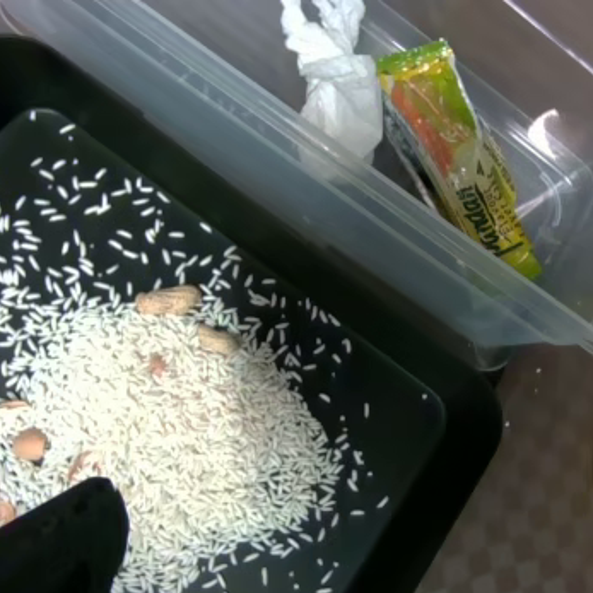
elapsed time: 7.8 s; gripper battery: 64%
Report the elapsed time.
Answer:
7.8 s
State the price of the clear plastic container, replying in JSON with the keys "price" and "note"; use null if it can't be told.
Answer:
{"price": null, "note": "The price can't be told from the photo."}
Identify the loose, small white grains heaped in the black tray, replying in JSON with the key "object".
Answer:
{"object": "rice"}
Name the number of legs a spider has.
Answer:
A spider has eight legs.
In the approach direction, what's the distance between the fingertips and the yellow-green wrapper at [458, 154]? Answer in cm. Just the number.
Answer:
21.3
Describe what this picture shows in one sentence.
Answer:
A black tray holds a pile of white rice grains with a few peanuts and other brown bits, next to a clear plastic container with a crumpled white item and a yellow-green packet inside.
With respect to the gripper, is the crumpled white tissue at [328, 77] located on the left or on the right?
Answer:
left
Is it an upward or downward move in the gripper's image to point at the crumpled white tissue at [328, 77]?
Answer:
up
